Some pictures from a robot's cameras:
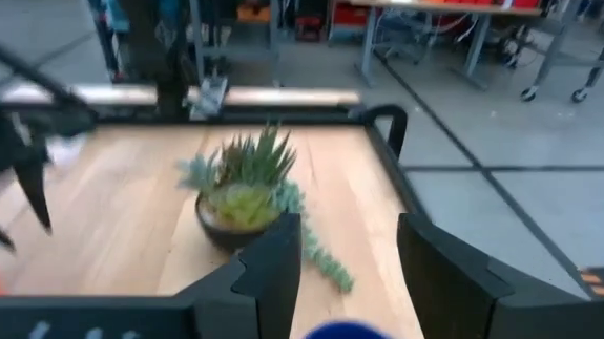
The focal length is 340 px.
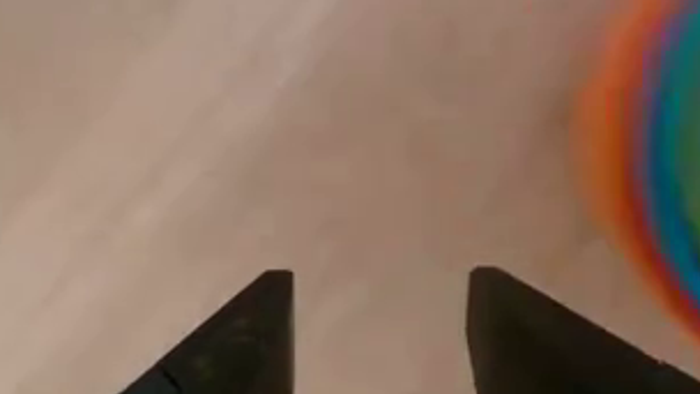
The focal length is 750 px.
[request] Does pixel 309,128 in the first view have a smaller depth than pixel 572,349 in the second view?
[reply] No.
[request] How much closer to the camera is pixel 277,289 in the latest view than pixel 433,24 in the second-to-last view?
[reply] 4.03 m.
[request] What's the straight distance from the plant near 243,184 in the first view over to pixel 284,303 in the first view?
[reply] 0.30 m.
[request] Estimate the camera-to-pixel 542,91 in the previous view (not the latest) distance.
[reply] 3.28 m.
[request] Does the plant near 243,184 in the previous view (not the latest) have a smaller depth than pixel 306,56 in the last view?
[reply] No.
